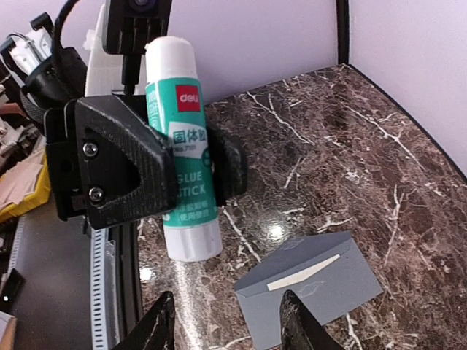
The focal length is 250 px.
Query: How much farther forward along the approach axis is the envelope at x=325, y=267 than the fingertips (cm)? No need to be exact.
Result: 21 centimetres
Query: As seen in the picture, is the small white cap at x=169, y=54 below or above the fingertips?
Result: Above
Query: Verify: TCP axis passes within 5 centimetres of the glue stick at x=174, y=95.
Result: No
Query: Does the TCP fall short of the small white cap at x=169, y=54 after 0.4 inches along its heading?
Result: Yes
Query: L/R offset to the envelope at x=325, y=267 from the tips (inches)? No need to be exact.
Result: Right by 6 inches
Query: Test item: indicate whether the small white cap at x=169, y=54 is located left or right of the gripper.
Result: Left
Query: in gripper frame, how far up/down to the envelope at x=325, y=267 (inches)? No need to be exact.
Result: Down by 8 inches
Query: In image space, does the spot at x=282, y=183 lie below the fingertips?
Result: No
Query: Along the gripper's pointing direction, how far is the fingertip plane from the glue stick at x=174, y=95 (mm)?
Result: 17 millimetres
